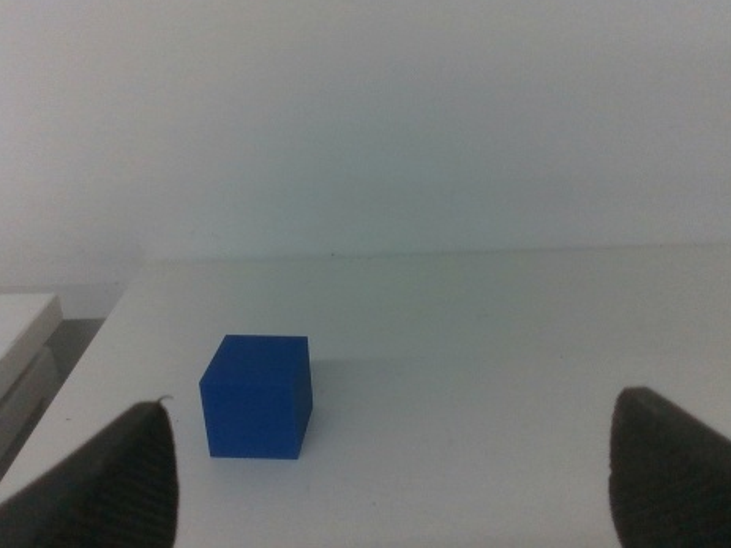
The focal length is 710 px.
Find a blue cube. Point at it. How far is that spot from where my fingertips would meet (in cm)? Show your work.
Where the fingertips would meet: at (399, 439), depth: about 11.9 cm
Blue cube: at (254, 384), depth: about 38.2 cm
Ahead = object depth - fingertip depth = 38.2 - 11.9 = 26.3 cm
Right of the fingertips: about -6.9 cm
Down from the fingertips: about 3.4 cm
Distance = sqrt(ahead^2 + right^2 + down^2) = sqrt(26.3^2 + (-6.9)^2 + 3.4^2) = 27.4 cm
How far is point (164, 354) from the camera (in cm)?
51.5
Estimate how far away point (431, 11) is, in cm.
55.4
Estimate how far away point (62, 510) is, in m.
0.08
